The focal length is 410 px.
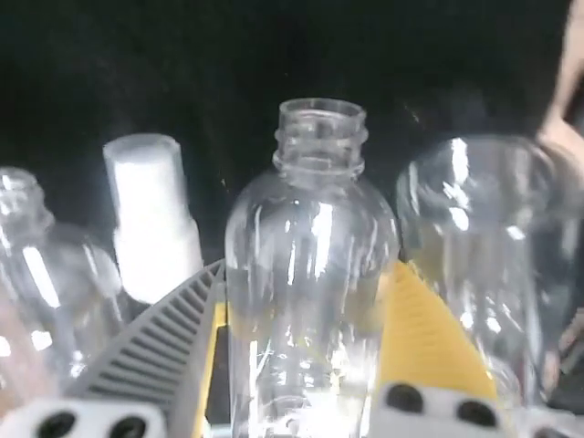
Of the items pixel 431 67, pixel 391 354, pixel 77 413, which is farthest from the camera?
pixel 431 67

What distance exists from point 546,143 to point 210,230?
4.41 inches

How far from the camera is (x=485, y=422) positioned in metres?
0.073

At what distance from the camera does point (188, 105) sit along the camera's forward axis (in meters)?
0.122

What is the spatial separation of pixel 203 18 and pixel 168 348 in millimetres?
84

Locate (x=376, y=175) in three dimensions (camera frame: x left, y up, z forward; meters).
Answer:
(-0.031, 0.012, 0.135)

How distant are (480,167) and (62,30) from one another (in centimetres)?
12.9

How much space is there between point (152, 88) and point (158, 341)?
0.070 metres

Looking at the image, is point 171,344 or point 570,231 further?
point 570,231

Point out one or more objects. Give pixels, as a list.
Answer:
- uncapped clear bottle [314,182]

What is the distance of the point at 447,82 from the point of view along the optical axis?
0.396 ft

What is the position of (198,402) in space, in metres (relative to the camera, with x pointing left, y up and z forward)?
(0.018, -0.042, 0.092)

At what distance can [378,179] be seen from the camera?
5.35 inches

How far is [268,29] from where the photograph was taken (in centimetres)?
11.3

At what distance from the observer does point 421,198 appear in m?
0.140

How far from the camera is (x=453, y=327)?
0.102 meters

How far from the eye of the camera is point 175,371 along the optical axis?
0.289ft

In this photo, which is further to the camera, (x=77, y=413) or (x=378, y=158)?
(x=378, y=158)
